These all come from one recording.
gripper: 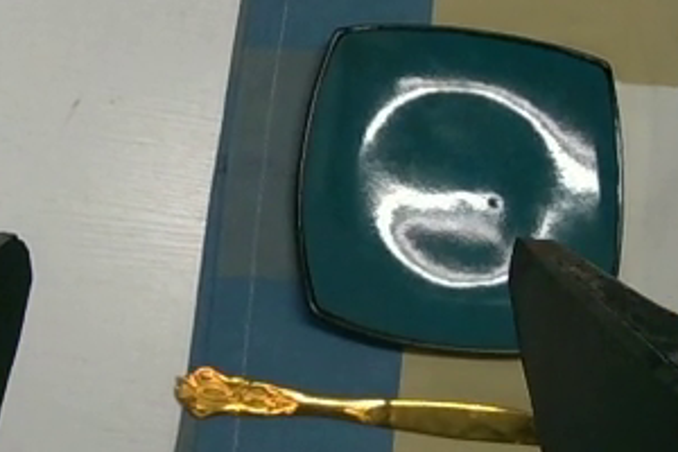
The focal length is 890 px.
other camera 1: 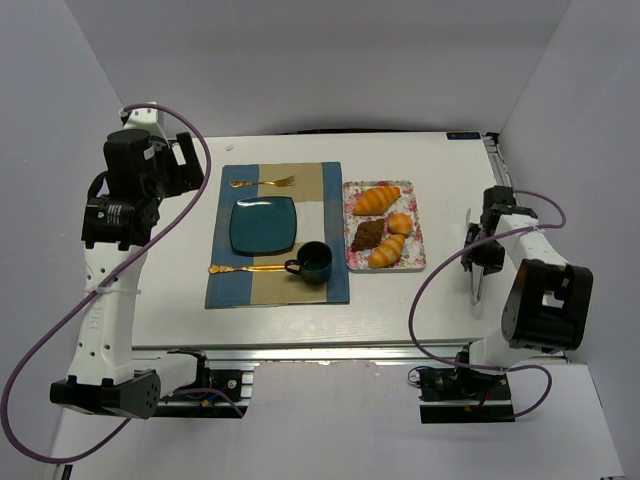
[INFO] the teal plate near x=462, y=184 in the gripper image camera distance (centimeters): 49.7
